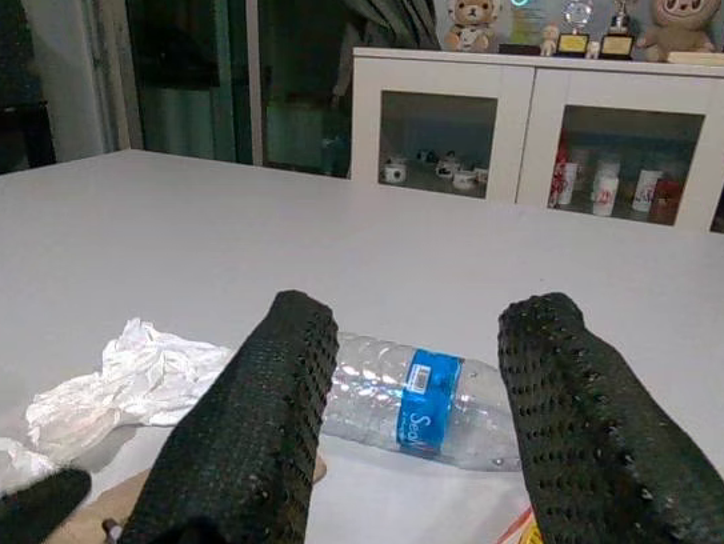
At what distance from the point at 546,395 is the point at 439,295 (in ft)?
1.18

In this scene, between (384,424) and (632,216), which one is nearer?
(384,424)

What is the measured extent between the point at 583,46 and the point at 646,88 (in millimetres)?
273

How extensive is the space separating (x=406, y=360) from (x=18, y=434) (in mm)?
192

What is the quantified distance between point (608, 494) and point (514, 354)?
0.128 feet

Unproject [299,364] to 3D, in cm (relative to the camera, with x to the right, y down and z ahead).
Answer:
(-0.9, 1.3, 7.5)

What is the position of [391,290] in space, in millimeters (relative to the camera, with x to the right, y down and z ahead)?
(24, 15, 446)

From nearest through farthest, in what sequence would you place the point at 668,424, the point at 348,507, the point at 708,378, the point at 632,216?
the point at 668,424
the point at 348,507
the point at 708,378
the point at 632,216

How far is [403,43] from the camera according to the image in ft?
4.29

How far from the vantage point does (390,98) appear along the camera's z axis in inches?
42.49

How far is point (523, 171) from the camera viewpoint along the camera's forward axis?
3.340 ft

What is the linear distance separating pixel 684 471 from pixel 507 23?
130.2 centimetres

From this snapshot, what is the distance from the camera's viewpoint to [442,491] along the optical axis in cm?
24.2

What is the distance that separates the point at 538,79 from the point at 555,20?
0.988 ft

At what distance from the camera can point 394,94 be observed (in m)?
1.07

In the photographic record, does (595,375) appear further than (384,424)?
No

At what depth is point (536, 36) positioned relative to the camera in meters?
1.18

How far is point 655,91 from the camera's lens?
0.90 m

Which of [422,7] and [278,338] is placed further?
[422,7]

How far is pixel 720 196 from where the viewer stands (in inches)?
39.28

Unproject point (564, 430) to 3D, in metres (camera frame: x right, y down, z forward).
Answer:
(0.028, 0.022, 0.073)

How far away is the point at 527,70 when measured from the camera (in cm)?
96.3

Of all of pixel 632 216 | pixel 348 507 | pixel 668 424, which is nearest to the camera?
pixel 668 424
